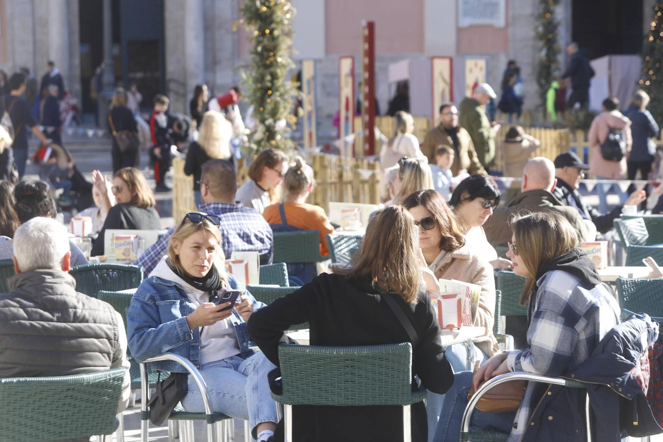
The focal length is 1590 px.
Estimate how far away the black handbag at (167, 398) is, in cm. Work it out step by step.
Opposite edges: (180, 372), (154, 424)
Physical size ~ 24.1 cm
Apparent size = sqrt((180 - 154)**2 + (424 - 372)**2) = 58 px
Distance from the camera = focal length * physical size / apparent size = 1590 * 24.1 / 58 = 660.7 cm
